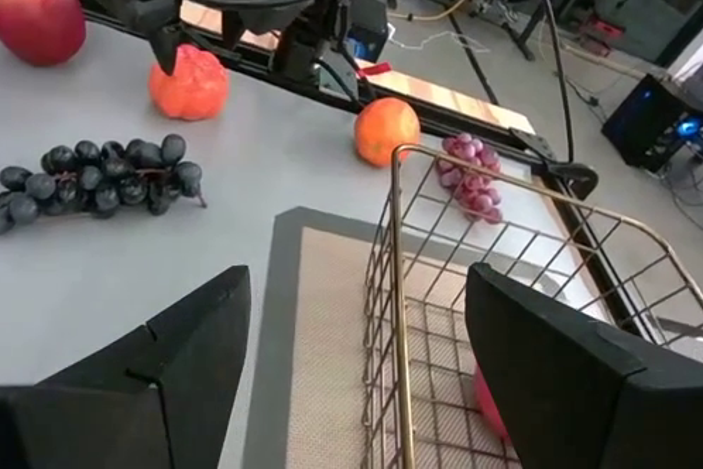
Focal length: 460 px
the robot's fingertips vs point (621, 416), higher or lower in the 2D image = higher
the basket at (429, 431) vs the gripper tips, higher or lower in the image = lower
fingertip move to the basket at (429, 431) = right 58 mm; down 186 mm; forward 135 mm
